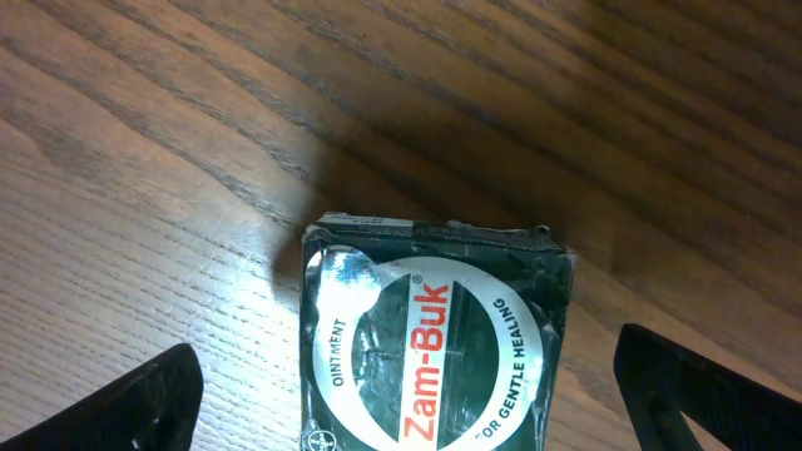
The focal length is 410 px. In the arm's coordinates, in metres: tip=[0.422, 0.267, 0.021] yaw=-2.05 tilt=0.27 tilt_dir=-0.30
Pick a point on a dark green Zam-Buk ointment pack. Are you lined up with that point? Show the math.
Dark green Zam-Buk ointment pack: at (432, 338)
Where the gripper would land: (396, 372)
Offset right in the image ≈ 0.008 m
Offset up in the image ≈ 0.009 m
Image right, in the arm's axes = (cos(yaw), sin(yaw)) = (cos(-2.05), sin(-2.05)) = (-0.461, -0.887)
Image up, in the arm's axes = (-sin(yaw), cos(yaw)) = (0.887, -0.461)
Move = offset right × image right + offset up × image up = 0.008 × (-0.461, -0.887) + 0.009 × (0.887, -0.461) = (0.004, -0.011) m
Target = tip + move = (0.422, 0.267) + (0.004, -0.011) = (0.426, 0.256) m
Length of the move = √(0.004² + (-0.011)²) = 0.012 m
Lined up (within 0.02 m)? 0.012 < 0.02, so yes
